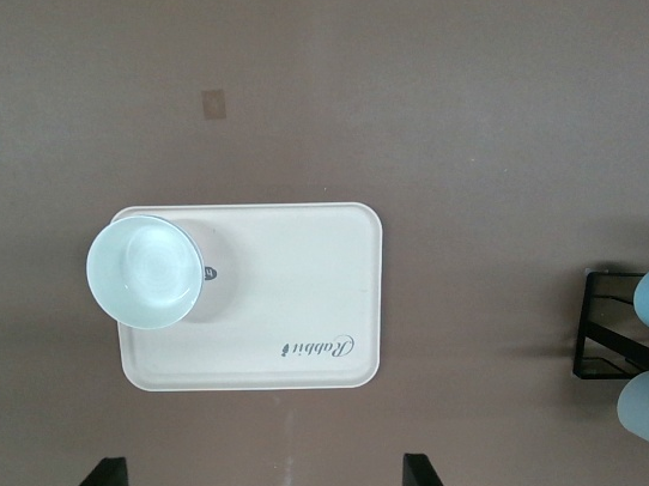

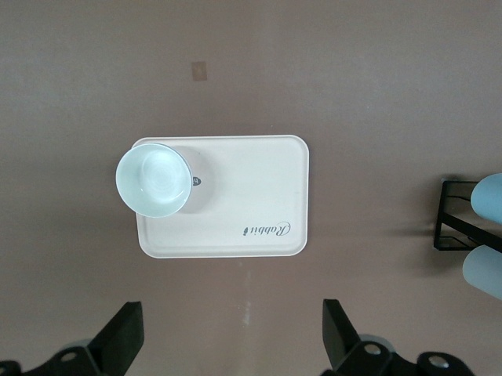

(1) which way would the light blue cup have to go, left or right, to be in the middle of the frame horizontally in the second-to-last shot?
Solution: right
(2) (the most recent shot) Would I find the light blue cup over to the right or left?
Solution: left
